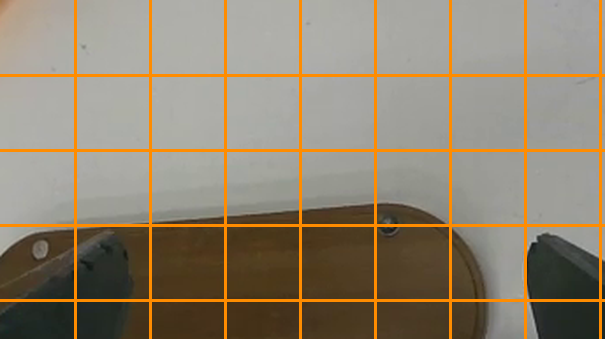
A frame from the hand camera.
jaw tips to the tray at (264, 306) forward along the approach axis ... 3.4 in
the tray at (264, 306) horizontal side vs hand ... left
